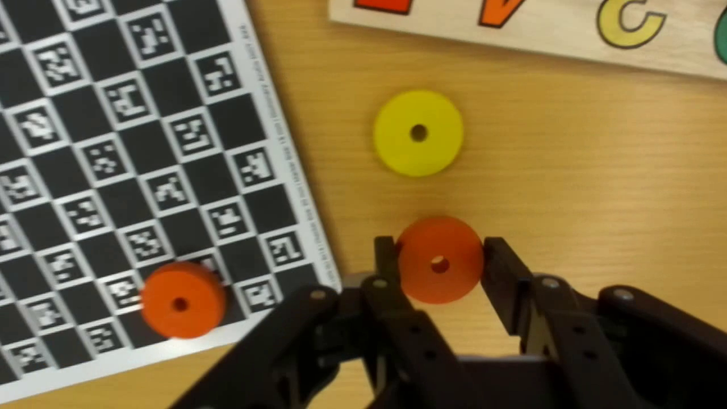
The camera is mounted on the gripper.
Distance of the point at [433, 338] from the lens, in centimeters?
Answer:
Around 9.4cm
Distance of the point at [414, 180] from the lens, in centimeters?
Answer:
Around 19.0cm
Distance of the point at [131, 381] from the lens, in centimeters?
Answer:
Around 23.0cm
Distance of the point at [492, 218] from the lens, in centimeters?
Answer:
Around 19.5cm
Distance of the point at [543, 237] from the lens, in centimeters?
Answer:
Around 19.7cm
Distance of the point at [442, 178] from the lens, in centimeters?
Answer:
Around 18.9cm
